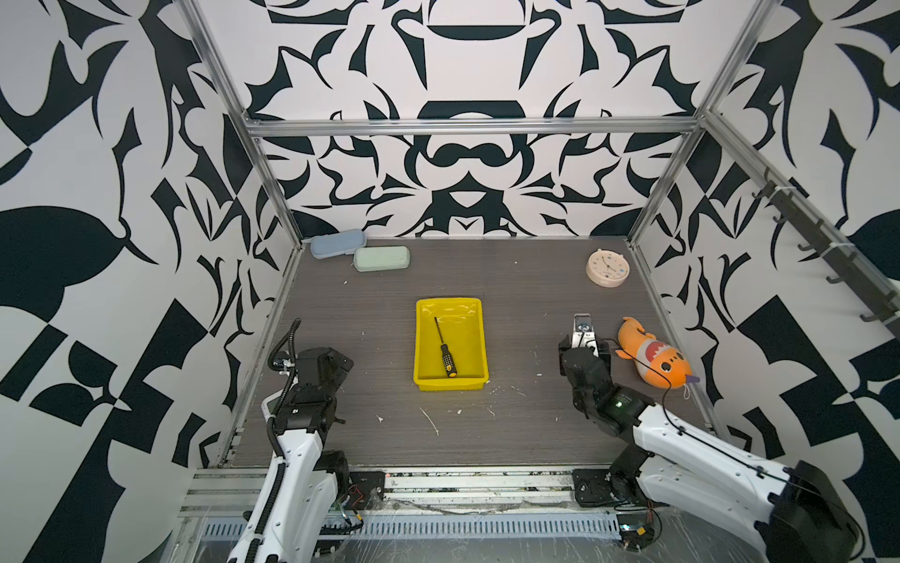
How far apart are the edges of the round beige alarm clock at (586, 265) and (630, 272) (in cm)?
13.6
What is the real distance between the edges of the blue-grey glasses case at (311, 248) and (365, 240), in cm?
17.8
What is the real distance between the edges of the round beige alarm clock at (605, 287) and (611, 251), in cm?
13.3
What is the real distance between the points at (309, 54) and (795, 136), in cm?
105.8
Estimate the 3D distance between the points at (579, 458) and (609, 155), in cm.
82.0
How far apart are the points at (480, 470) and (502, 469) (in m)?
0.049
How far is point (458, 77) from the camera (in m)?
0.872
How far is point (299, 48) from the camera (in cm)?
82.0
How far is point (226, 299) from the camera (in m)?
0.911
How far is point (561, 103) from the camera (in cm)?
92.1
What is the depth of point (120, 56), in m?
0.608
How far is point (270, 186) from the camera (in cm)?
108.9
